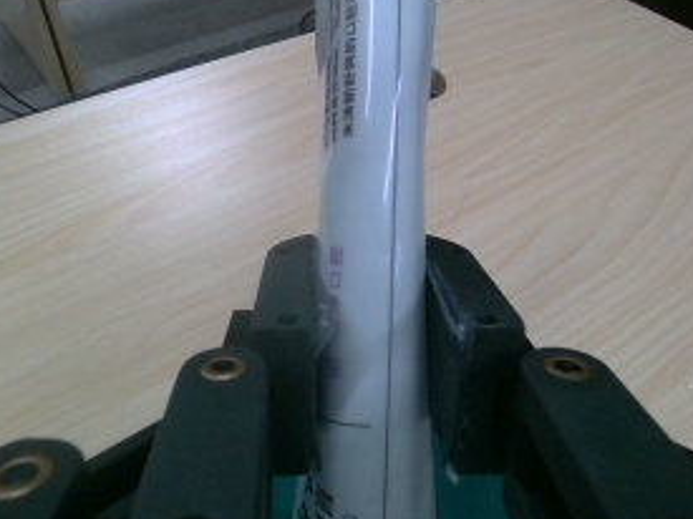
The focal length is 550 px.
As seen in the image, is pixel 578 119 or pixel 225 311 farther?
pixel 578 119

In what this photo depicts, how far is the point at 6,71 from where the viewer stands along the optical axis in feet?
4.746

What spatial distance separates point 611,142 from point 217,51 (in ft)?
4.945

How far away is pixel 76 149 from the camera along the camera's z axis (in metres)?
0.295

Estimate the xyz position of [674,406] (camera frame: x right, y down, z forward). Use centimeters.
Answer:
(13.3, 6.0, 23.1)

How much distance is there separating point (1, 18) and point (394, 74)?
197.9 cm

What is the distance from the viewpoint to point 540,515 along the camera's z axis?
69 mm

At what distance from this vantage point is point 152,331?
0.748 ft

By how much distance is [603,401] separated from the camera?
6.7 centimetres

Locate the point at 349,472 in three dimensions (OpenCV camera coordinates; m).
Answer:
(0.000, 0.034, 0.089)

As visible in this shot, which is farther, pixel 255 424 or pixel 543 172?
pixel 543 172

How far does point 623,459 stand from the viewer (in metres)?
0.058

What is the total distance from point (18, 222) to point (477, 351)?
25.6 cm

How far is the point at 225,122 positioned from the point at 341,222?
0.256m

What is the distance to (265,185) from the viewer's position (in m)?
0.292

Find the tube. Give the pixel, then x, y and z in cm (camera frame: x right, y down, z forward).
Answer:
[376, 172], at (0.5, -1.4, 8.9)

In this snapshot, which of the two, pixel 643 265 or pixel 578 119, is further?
pixel 578 119

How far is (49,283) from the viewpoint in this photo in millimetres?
238
